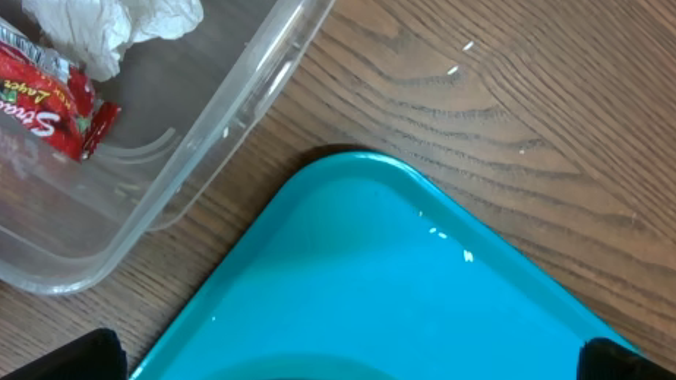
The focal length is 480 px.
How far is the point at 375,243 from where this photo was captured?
0.833 ft

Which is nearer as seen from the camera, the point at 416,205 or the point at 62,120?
the point at 62,120

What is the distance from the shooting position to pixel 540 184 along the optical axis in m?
0.262

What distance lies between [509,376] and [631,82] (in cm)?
18.2

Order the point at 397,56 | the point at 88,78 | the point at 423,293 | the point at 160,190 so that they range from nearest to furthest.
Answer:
1. the point at 160,190
2. the point at 88,78
3. the point at 397,56
4. the point at 423,293

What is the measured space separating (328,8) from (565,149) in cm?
15.0

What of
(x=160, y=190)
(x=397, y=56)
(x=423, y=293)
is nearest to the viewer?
(x=160, y=190)

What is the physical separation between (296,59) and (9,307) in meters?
0.190

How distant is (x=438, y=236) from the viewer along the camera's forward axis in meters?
0.256

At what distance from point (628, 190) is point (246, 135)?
21.8cm

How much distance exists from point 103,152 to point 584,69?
0.252m

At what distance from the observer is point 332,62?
0.238m

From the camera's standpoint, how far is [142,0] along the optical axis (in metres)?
0.185

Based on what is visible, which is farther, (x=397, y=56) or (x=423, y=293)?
(x=423, y=293)

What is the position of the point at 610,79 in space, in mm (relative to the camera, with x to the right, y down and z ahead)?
(151, -61, 256)

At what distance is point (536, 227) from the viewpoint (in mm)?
266

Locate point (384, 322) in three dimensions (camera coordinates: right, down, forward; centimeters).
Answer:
(2.6, 7.3, 26.3)

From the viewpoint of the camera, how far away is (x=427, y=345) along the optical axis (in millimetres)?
268

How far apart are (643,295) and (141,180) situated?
29.3 cm

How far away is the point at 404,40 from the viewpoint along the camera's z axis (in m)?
0.240

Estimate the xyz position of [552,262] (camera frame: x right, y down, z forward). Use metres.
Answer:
(0.124, 0.042, 0.270)

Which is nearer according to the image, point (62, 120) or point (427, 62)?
point (62, 120)

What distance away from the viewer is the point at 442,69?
0.803 feet
